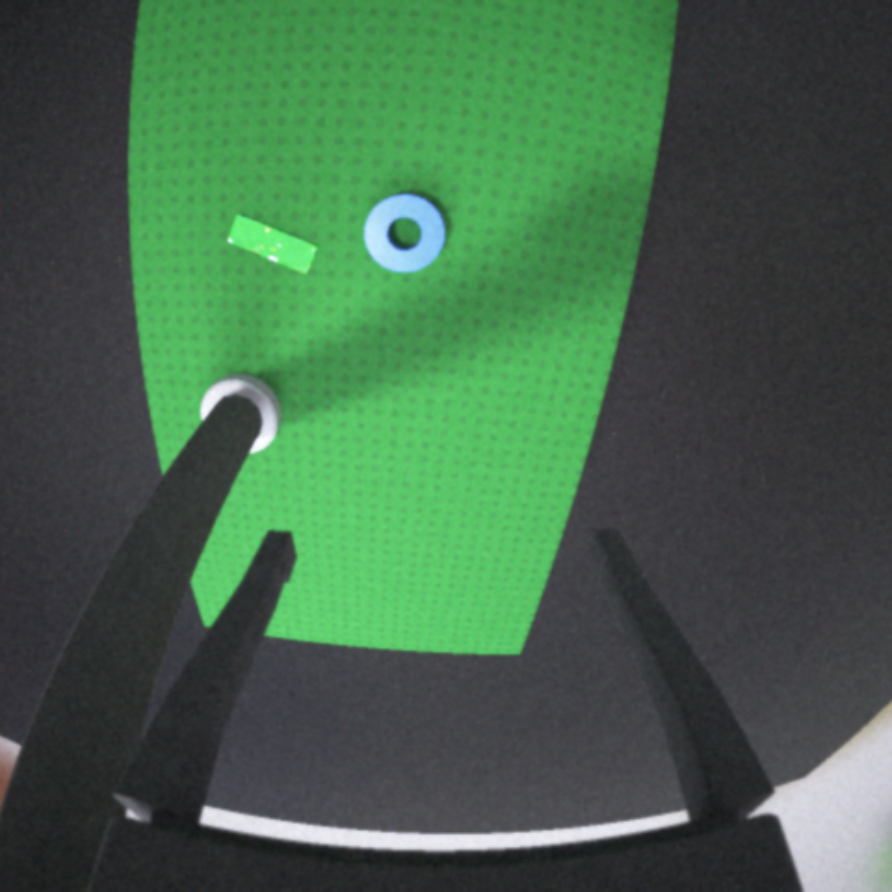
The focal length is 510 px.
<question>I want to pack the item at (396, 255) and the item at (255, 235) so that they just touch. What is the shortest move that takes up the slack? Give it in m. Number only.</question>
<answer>0.05</answer>
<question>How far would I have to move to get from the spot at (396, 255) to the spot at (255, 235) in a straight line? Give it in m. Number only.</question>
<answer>0.14</answer>
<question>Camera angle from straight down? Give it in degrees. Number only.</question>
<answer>31</answer>
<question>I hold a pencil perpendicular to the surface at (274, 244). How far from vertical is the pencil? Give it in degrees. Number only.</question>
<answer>1</answer>
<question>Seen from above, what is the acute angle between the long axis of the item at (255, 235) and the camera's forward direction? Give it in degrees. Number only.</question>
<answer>61</answer>
